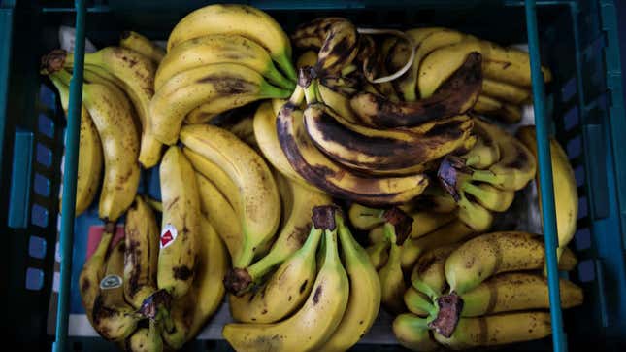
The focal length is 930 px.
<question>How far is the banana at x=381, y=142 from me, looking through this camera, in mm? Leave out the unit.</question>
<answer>950</answer>
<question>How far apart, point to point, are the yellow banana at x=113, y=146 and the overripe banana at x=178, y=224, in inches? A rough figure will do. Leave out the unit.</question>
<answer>5</answer>
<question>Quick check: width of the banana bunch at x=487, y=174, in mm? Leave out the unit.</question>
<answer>106</answer>
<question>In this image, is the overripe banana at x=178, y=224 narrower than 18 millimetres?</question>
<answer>Nope</answer>
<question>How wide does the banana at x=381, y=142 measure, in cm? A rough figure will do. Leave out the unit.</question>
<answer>4</answer>
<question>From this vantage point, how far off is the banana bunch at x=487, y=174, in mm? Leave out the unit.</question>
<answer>987</answer>
